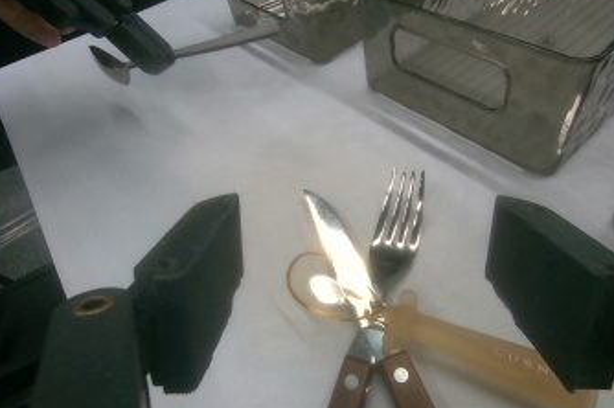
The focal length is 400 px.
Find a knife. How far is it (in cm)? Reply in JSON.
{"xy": [368, 357], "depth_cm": 17.2}
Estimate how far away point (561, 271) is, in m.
0.074
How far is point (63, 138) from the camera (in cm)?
32.9
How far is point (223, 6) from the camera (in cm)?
45.1
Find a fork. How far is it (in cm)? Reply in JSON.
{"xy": [397, 228], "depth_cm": 22.0}
